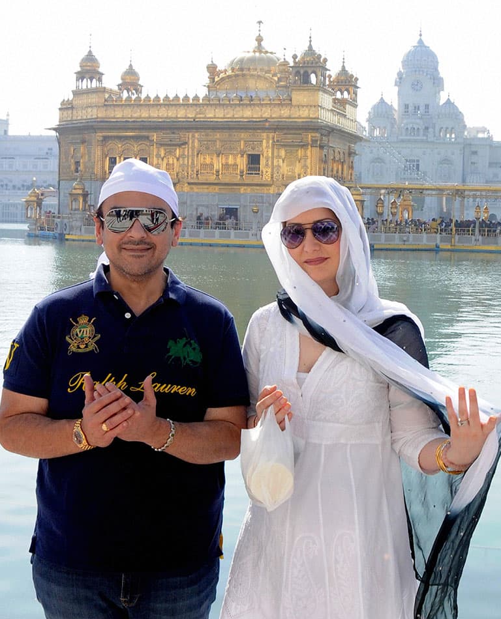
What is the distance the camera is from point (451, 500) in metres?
2.44

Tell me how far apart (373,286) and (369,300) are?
5 cm

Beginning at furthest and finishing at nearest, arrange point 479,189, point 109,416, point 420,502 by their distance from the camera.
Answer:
point 479,189
point 420,502
point 109,416

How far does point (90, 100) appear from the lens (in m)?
46.4

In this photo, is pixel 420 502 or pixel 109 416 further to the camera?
pixel 420 502

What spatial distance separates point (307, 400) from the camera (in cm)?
238

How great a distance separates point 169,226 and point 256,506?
70 cm

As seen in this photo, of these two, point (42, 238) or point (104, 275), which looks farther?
point (42, 238)

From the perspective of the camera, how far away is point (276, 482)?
7.40ft

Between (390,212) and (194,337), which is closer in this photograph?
(194,337)

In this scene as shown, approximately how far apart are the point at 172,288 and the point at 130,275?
0.33 ft

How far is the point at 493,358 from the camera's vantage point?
9.43 m

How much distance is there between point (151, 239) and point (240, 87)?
146 ft

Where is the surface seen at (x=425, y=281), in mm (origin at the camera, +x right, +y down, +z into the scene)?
(3391, -539, 19680)

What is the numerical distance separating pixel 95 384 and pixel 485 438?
0.87 metres

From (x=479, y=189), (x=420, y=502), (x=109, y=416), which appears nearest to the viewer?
(x=109, y=416)

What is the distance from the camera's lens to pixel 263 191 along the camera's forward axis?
4259 centimetres

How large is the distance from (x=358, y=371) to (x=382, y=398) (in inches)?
3.8

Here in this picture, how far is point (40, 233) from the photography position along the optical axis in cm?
4289

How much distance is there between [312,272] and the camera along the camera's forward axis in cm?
250

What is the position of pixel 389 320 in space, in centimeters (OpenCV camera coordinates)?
(33, 3, 245)

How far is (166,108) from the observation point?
4375 cm

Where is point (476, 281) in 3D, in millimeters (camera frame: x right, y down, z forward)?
(4521, -568, 20255)
